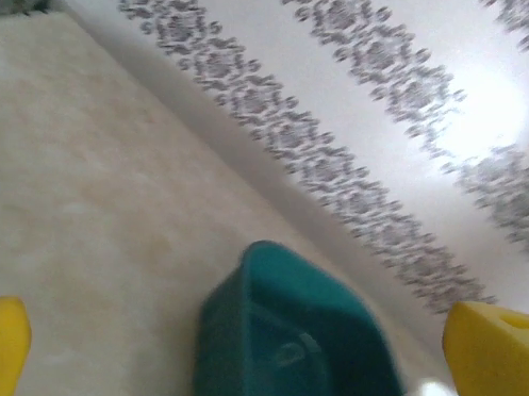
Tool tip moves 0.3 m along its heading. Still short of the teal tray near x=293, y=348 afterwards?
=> Nope.
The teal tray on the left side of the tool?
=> Nope.
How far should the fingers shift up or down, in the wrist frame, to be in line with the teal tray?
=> Down: 0.221 m.
